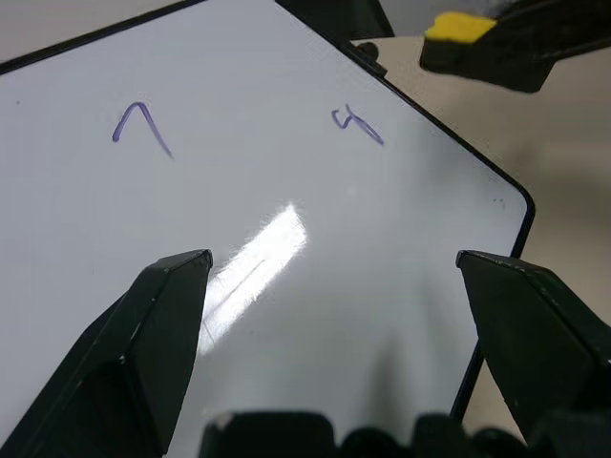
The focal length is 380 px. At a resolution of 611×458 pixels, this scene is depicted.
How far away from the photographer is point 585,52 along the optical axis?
0.150m

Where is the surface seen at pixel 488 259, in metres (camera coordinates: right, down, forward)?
(0.045, 0.007, 0.092)

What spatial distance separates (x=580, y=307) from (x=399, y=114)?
0.488 ft

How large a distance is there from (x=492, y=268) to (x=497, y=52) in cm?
12.4

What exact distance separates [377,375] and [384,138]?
0.113 metres

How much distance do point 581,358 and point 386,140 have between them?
14.2 cm

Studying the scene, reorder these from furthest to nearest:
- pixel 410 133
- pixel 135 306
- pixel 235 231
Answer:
pixel 410 133 > pixel 235 231 > pixel 135 306

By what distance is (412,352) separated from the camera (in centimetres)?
13.6

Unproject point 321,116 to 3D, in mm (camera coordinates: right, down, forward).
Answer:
(8, -55, 183)

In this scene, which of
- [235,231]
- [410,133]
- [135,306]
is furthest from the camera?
[410,133]

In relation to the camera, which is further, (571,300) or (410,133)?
(410,133)

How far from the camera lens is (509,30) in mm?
157

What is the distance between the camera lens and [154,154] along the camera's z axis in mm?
143

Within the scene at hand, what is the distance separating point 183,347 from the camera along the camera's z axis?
0.266ft

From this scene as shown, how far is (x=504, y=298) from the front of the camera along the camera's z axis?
0.269ft

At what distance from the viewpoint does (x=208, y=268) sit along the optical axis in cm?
10.3

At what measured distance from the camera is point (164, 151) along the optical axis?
0.145 metres

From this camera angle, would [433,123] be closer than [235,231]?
No

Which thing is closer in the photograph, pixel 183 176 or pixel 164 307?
pixel 164 307

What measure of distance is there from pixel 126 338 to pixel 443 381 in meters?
0.112

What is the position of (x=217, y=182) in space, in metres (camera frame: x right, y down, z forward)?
(-0.034, -0.019, 0.146)

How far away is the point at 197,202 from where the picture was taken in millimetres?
140
